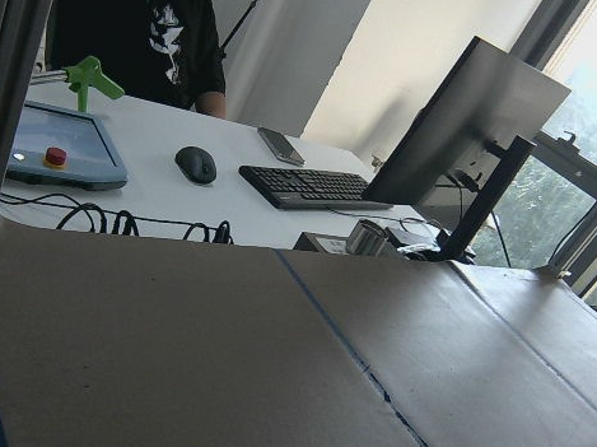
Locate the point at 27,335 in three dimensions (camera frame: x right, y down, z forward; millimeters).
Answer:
(-222, 92, 470)

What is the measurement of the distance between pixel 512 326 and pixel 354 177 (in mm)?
641

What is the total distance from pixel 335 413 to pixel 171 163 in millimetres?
684

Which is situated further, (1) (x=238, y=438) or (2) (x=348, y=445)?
(2) (x=348, y=445)

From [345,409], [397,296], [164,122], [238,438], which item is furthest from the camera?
[164,122]

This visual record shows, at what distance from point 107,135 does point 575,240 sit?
0.962 m

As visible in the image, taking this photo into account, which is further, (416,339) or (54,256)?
(416,339)

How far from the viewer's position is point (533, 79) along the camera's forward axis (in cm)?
114.9

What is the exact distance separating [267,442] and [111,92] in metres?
0.829

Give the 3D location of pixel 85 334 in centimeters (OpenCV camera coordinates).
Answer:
(-18.5, 9.6, 50.4)

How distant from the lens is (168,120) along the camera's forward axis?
1.306 meters

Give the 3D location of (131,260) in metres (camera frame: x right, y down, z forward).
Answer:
(-0.179, 0.040, 0.627)

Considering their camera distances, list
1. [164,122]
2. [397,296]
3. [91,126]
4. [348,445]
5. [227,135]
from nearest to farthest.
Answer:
[348,445] < [397,296] < [91,126] < [164,122] < [227,135]

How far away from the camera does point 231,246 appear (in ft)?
2.486

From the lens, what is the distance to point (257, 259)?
0.762 metres

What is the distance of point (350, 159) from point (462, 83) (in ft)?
2.348

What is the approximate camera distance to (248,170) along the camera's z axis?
1239 millimetres

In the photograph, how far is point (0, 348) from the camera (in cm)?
44.6

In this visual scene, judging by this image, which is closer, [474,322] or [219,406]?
[219,406]

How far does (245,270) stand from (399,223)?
77.6 cm

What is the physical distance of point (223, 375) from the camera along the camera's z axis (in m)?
0.545

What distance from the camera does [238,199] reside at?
1.130 meters

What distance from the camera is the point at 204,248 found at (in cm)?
72.0
